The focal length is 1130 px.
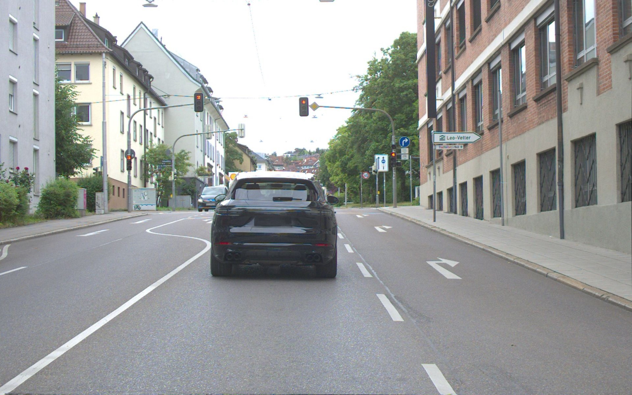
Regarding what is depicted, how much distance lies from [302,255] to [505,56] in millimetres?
21868

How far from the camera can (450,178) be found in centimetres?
5267

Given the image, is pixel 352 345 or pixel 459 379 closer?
pixel 459 379

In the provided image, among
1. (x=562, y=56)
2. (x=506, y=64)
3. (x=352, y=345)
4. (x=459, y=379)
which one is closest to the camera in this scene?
(x=459, y=379)

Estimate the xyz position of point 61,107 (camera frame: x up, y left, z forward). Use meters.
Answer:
(4.47, 13.13, 58.60)

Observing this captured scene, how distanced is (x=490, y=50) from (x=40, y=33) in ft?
78.9

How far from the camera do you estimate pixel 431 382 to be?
28.6 feet

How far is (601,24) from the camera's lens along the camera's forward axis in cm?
2783

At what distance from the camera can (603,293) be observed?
16.1 m

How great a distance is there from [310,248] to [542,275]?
5.35 metres

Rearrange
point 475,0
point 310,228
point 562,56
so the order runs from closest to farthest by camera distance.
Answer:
point 310,228
point 562,56
point 475,0

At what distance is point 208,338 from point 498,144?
29.0 metres

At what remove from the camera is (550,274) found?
19684 mm

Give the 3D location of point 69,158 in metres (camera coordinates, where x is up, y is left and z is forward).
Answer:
(1.90, 13.30, 61.36)

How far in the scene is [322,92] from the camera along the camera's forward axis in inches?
2423

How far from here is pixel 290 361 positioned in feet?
31.3

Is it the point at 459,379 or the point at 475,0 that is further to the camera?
the point at 475,0

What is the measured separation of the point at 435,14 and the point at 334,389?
2047 inches

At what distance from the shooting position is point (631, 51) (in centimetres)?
2233

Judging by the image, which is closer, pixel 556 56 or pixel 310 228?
pixel 310 228

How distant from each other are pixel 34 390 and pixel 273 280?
9372mm

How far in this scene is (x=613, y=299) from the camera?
15.6m

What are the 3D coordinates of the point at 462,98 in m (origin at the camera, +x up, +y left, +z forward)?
(3.92, -6.19, 47.01)
